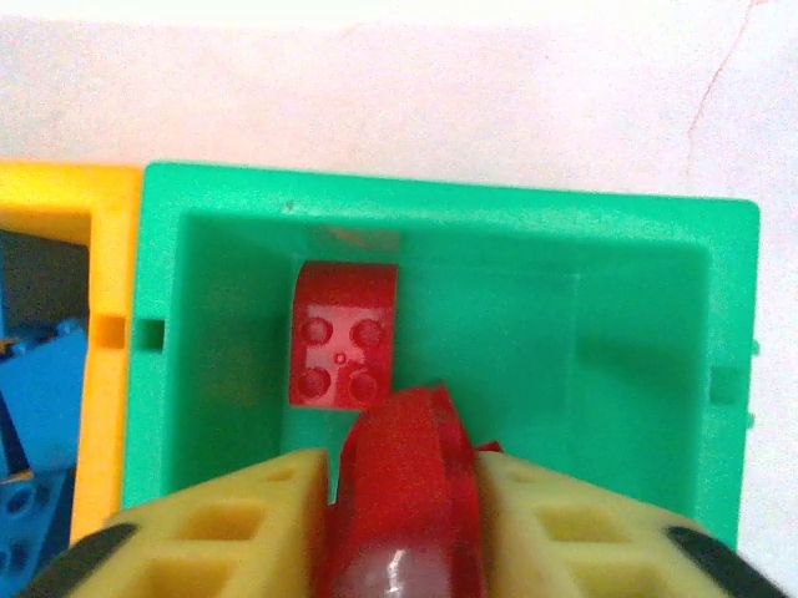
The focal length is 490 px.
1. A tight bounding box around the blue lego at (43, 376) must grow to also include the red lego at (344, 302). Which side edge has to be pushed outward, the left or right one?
Right.
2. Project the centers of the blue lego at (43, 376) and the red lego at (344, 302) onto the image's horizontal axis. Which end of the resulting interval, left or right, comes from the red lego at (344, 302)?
Right.
